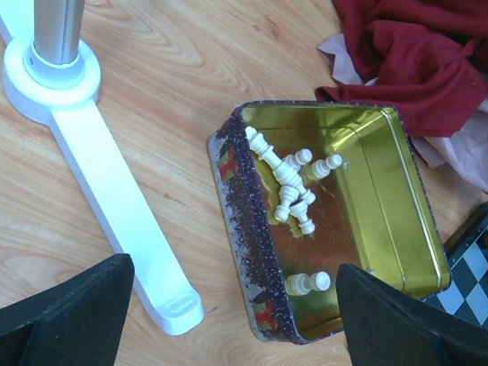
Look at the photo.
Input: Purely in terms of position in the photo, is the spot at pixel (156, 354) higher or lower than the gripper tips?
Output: lower
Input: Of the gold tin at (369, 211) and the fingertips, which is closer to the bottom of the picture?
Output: the fingertips
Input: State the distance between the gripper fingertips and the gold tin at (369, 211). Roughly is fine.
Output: 26 centimetres
